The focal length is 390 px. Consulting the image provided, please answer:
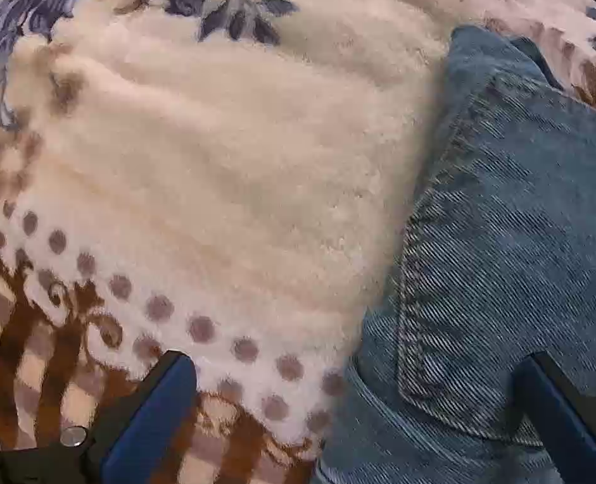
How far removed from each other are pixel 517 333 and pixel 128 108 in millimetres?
199

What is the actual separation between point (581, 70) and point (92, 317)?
12.50 inches

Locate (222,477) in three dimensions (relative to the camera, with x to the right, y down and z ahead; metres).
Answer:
(-0.039, 0.110, 0.156)

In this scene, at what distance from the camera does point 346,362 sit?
16.5 cm

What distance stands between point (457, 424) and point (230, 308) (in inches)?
4.06

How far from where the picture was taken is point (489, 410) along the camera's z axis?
117mm

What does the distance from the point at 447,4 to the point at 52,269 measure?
257 millimetres

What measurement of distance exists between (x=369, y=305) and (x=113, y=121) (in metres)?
0.154

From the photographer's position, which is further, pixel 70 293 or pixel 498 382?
pixel 70 293

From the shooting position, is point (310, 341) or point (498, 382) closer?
point (498, 382)

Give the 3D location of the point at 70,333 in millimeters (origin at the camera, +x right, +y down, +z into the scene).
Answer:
(-110, 43, 160)

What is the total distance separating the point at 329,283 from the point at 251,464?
92 millimetres

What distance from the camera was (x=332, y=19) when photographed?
0.599 feet

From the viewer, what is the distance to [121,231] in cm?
16.7

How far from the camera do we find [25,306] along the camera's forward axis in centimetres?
15.9

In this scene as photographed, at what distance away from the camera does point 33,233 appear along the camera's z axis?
162 millimetres

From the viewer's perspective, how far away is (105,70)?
0.579ft

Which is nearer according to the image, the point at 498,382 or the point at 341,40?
the point at 498,382

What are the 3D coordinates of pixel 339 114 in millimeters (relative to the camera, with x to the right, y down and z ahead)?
(19, -61, 178)

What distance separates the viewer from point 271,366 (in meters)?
0.162

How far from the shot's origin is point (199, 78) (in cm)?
17.8
